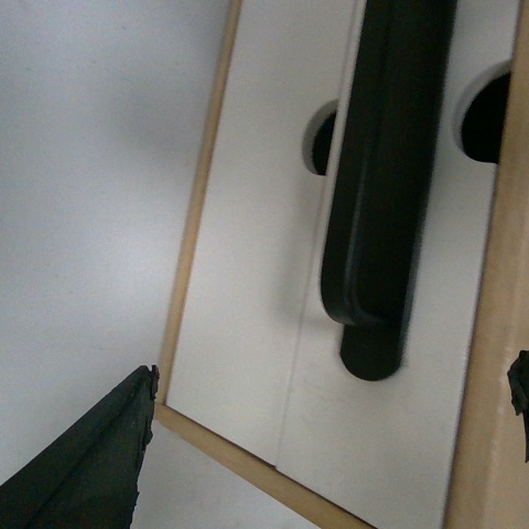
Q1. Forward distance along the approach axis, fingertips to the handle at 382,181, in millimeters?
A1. Approx. 81mm

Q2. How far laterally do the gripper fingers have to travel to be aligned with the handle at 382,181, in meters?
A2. 0.029m right

